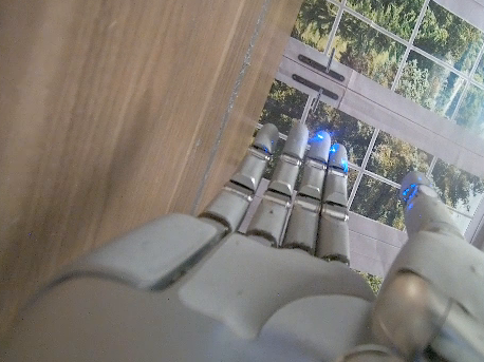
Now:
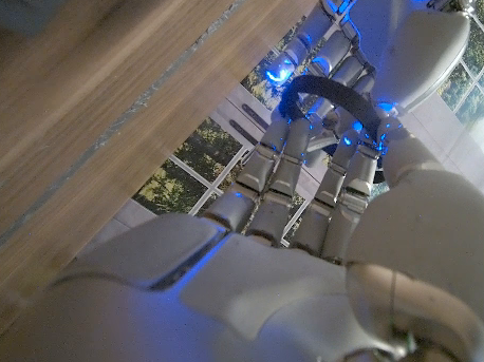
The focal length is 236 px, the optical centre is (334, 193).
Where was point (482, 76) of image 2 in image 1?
out of view
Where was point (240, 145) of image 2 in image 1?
[306, 95]
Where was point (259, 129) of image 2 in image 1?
[318, 74]
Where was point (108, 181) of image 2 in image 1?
[232, 147]
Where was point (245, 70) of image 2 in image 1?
[292, 21]
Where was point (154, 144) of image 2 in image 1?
[250, 109]
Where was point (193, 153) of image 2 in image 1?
[272, 116]
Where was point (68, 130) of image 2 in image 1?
[219, 92]
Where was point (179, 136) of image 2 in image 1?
[261, 102]
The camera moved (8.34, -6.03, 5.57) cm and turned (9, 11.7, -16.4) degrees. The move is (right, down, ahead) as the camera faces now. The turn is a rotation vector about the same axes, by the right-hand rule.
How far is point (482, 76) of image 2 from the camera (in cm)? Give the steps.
In image 1: out of view, so can't triangulate
Depth by eye ≈ 75.8 cm
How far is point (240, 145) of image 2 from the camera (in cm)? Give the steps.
In image 1: (306, 95)
Lens distortion: small, but non-square pixels can throw off triangulation
Depth by eye ≈ 56.4 cm
